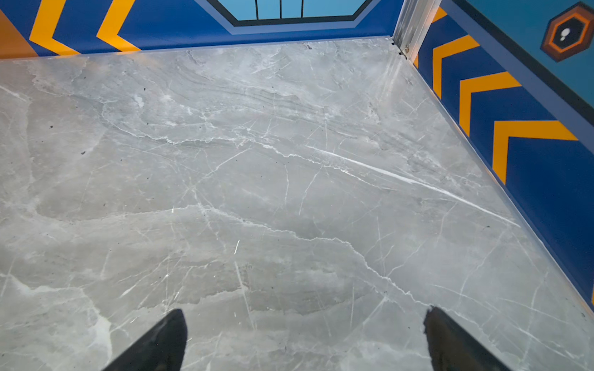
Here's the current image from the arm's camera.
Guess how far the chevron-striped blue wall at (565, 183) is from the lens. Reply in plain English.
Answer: The depth at the chevron-striped blue wall at (565, 183) is 0.250 meters.
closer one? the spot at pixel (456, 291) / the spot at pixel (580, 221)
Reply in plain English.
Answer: Of the spot at pixel (580, 221) and the spot at pixel (456, 291), the one nearer the lens is the spot at pixel (456, 291).
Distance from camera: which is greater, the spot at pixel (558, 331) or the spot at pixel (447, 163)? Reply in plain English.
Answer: In terms of distance to the camera, between the spot at pixel (558, 331) and the spot at pixel (447, 163) the larger belongs to the spot at pixel (447, 163).
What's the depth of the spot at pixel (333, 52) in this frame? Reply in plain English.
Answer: In camera coordinates, the spot at pixel (333, 52) has a depth of 0.373 meters.
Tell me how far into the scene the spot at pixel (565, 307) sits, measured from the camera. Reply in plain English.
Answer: The spot at pixel (565, 307) appears at a camera distance of 0.197 meters.
